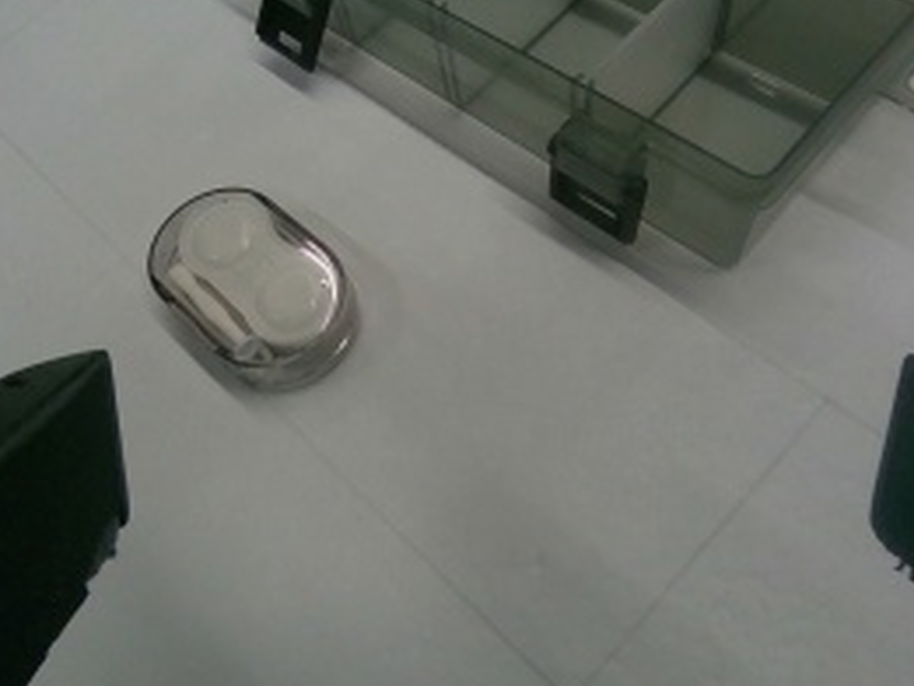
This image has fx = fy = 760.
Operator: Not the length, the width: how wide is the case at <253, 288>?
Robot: 40 millimetres.
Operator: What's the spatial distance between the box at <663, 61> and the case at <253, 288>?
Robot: 126 millimetres.
